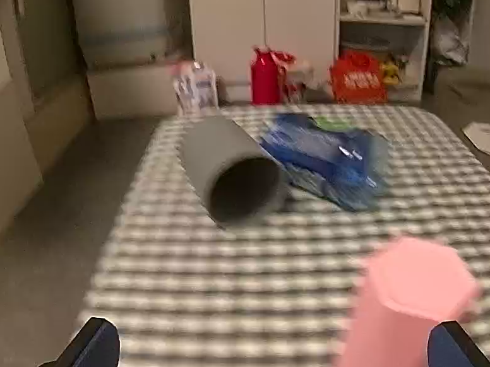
Along its longest axis, the grey cylindrical tumbler measures 103 millimeters.
To grasp the grey cylindrical tumbler, the gripper must open about 62 millimeters.
The straight-line distance between the pink hexagonal cup at (x=418, y=284) and the grey cylindrical tumbler at (x=235, y=179) is 244 millimeters.
The nearer to the camera, of the grey cylindrical tumbler and the pink hexagonal cup, is the pink hexagonal cup.
